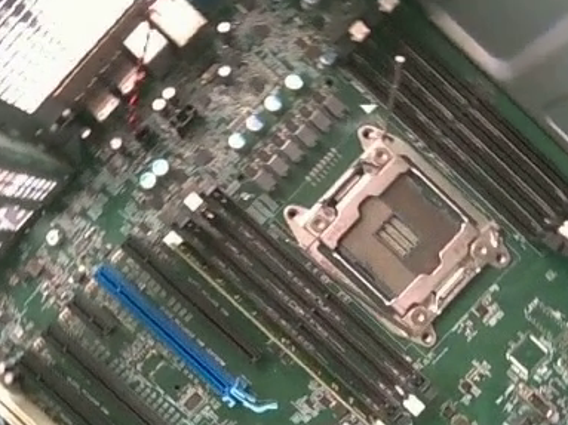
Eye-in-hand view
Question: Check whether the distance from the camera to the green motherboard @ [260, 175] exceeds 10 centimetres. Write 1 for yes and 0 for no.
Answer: 1

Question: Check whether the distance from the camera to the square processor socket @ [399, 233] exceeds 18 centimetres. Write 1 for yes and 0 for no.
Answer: 1

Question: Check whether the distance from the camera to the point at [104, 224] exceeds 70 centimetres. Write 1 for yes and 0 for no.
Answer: 0

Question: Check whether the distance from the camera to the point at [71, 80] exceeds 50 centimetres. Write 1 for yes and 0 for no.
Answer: 0

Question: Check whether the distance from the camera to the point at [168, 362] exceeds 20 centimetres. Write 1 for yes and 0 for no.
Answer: 1

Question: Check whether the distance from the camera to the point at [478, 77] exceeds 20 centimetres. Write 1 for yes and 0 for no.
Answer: 1

